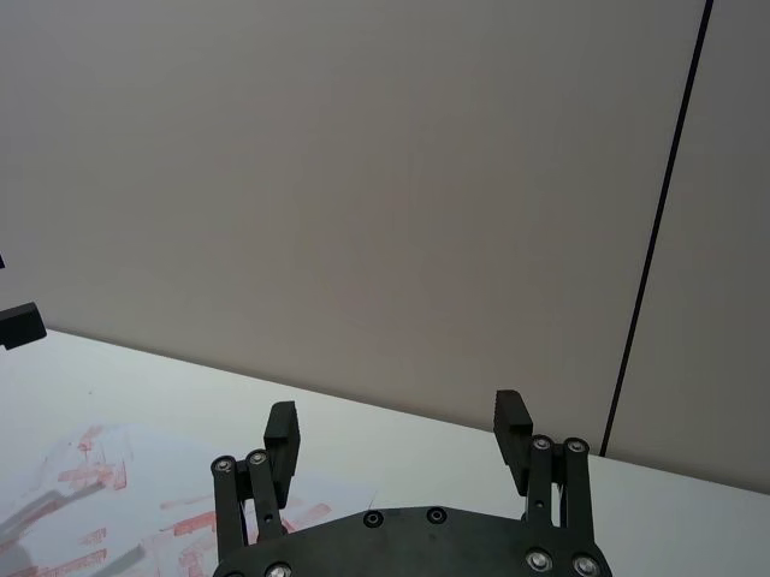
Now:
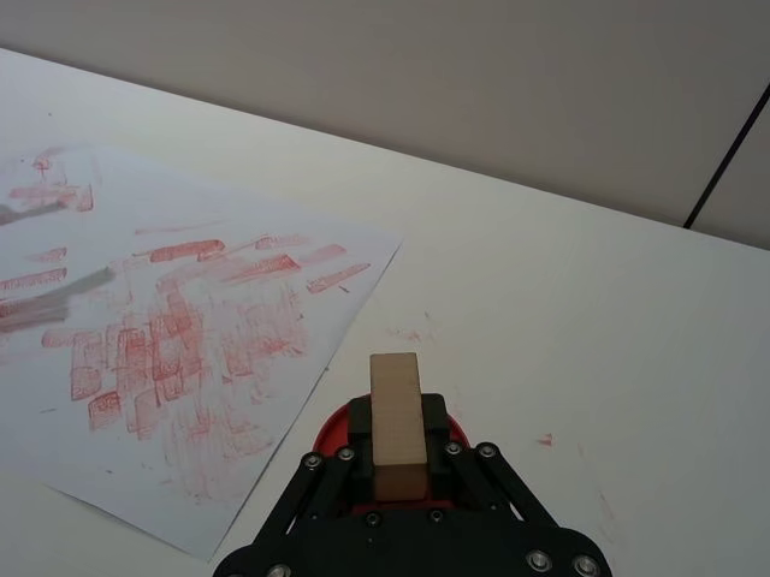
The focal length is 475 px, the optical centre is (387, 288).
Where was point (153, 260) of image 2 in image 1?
[176, 534]
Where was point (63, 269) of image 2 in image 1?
[103, 551]
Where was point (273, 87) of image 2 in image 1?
[268, 357]
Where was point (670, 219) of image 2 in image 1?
[588, 447]
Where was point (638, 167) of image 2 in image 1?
[553, 410]
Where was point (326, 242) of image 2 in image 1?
[314, 502]
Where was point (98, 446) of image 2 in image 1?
out of view
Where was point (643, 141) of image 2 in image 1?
[552, 391]
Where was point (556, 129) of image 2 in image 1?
[487, 384]
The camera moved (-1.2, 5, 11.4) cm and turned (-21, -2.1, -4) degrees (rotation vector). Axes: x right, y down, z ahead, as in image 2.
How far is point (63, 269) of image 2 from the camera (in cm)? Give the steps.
Same point in image 1: (103, 551)
Lens distortion: small
Corrected for the turn = (103, 551) rotated by (21, 2.1, 4) degrees = (146, 335)
Parallax in x = 146 − 63 = 83 px
Pixels from centre = 146 − 387 = -241 px
Depth = (focal length × move right − pixels from centre × move ahead) / parallax = (475 × (-1.2) − (-241) × 11.4) / 83 = (-570 − (-2747.4)) / 83 = 2177.4 / 83 = 26.2 cm
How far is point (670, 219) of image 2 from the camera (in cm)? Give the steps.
Same point in image 1: (588, 447)
Lens distortion: small
Corrected for the turn = (588, 447) rotated by (21, 2.1, 4) degrees = (592, 282)
Parallax in x = 592 − 670 = -78 px
Pixels from centre = 592 − 387 = 205 px
Depth = (focal length × move right − pixels from centre × move ahead) / parallax = (475 × (-1.2) − 205 × 11.4) / (-78) = (-570 − 2337) / (-78) = -2907 / (-78) = 37.3 cm
